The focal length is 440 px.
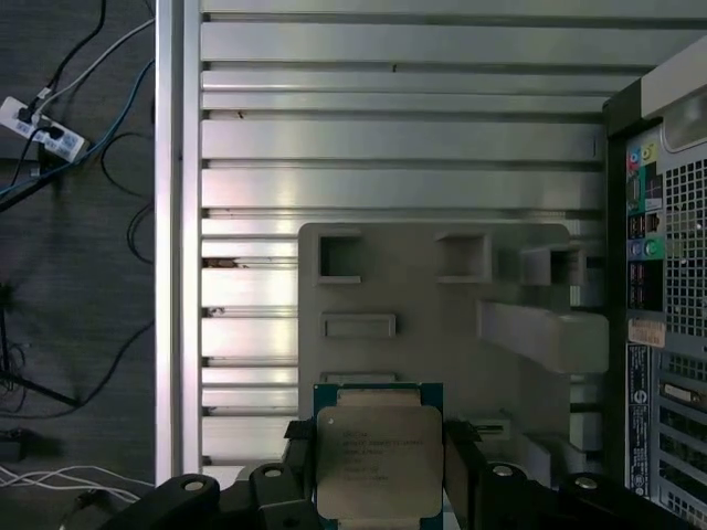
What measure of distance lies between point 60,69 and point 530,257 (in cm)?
134.5

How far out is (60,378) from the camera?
3.789 feet

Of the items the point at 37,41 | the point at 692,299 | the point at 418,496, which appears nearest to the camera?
the point at 418,496

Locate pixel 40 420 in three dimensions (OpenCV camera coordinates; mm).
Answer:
(-839, 401, 1157)

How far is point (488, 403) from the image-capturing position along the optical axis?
0.35m

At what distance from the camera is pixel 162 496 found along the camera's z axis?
0.10 metres

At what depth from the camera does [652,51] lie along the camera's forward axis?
355 millimetres

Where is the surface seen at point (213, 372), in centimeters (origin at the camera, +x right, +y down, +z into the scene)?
(-11.1, 8.2, 34.8)

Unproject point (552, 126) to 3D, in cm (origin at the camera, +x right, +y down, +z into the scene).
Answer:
(16.3, -11.8, 35.5)

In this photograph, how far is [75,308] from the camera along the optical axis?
1.15 m

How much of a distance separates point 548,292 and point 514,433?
0.12m

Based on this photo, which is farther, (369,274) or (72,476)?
(72,476)

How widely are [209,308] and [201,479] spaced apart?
0.863ft

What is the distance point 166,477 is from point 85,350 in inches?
39.03

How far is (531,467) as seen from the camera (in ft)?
1.07

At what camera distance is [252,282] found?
1.143 feet

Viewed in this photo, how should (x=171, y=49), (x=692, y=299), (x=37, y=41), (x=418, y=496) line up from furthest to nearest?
(x=37, y=41) > (x=171, y=49) > (x=692, y=299) > (x=418, y=496)

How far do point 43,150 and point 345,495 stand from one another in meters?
1.32

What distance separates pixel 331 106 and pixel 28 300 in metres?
1.19

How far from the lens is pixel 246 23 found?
349mm

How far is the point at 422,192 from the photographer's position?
35.2 cm

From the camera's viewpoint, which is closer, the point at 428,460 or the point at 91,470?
the point at 428,460
